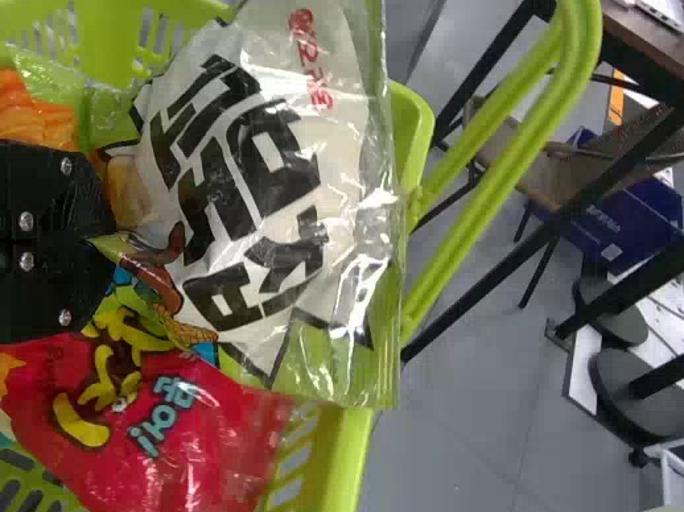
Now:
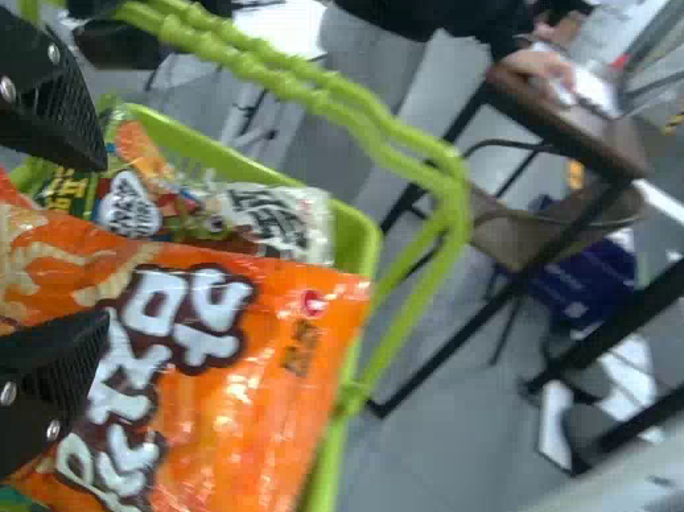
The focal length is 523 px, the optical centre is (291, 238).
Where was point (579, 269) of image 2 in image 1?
[619, 211]
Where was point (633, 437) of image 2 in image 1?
[668, 385]
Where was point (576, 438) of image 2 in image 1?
[607, 384]
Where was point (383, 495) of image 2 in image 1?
[404, 438]
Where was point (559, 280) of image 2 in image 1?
[596, 221]
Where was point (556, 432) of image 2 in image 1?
[585, 377]
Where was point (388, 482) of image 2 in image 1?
[410, 425]
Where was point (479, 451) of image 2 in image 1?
[505, 396]
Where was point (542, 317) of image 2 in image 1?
[574, 260]
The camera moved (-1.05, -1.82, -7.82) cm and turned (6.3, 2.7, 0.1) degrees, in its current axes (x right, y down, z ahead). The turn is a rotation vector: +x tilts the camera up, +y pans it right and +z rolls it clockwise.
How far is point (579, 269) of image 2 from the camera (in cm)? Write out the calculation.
In image 1: (619, 211)
Lens distortion: small
Corrected for the turn = (619, 211) rotated by (-6.3, -2.7, -0.1) degrees = (586, 268)
Disparity in x = 586 − 579 = 7 px, too small to triangulate
Depth ≈ 218.7 cm
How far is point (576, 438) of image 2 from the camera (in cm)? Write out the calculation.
In image 1: (607, 384)
Lens distortion: small
Corrected for the turn = (607, 384) rotated by (-6.3, -2.7, -0.1) degrees = (585, 443)
Disparity in x = 585 − 576 = 9 px, too small to triangulate
Depth ≈ 174.8 cm
